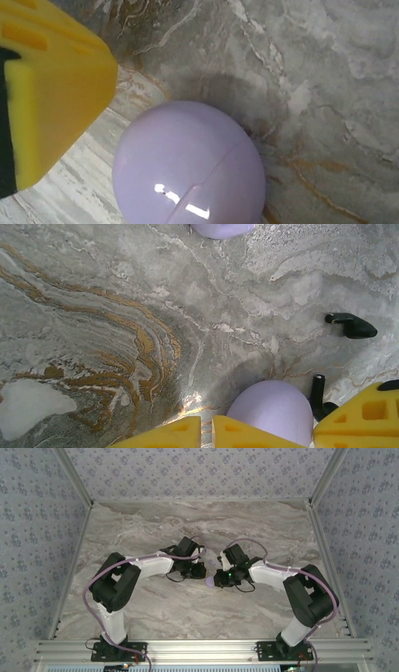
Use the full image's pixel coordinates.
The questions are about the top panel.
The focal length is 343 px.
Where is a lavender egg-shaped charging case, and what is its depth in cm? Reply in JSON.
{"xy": [189, 175], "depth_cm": 9.2}
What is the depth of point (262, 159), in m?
0.104
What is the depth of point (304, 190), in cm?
9.9
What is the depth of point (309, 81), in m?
0.094
